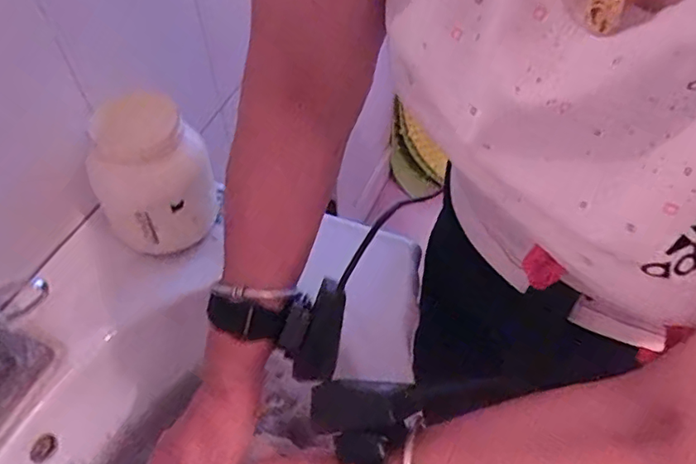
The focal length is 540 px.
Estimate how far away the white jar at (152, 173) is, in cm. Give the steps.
Opposite edges: (152, 91), (152, 256)
Actual size ≈ 15.4 cm
Size in pixels = 256 − 91 = 165 px
Distance = focal length × actual size / size in pixels = 540 × 15.4 / 165 = 50.4 cm
